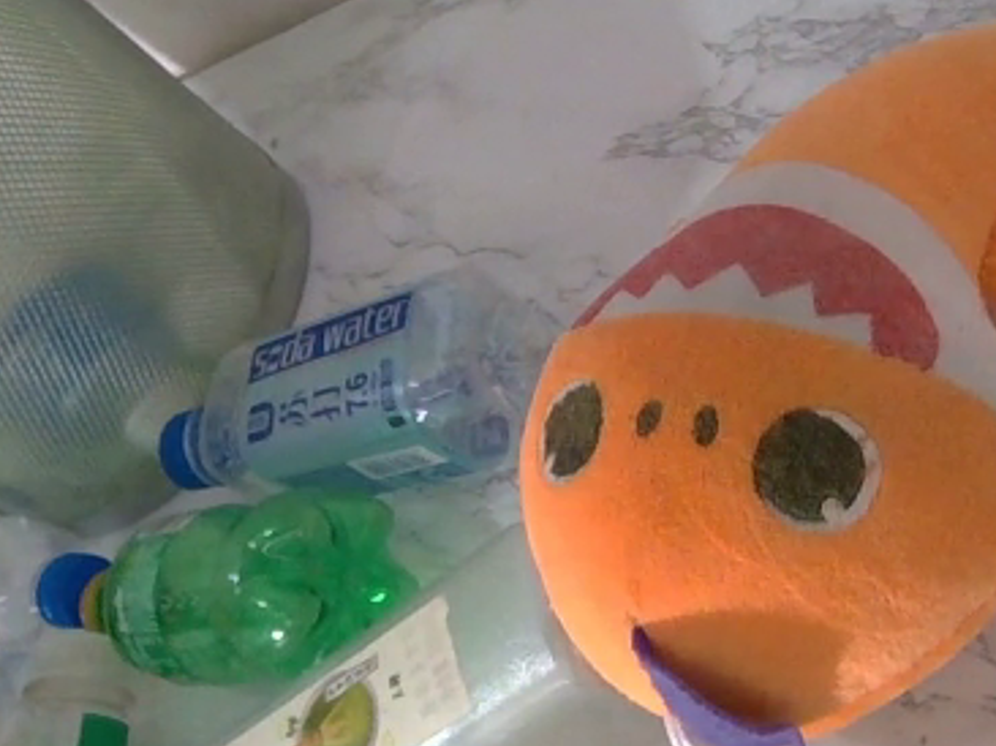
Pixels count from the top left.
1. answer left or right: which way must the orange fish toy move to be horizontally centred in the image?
Left
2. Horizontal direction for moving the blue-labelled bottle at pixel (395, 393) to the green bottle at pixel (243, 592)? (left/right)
Left
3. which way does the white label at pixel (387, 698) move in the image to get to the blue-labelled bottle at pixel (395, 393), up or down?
Up
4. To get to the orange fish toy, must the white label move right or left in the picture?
Right
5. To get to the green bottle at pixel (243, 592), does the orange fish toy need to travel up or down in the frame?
Down
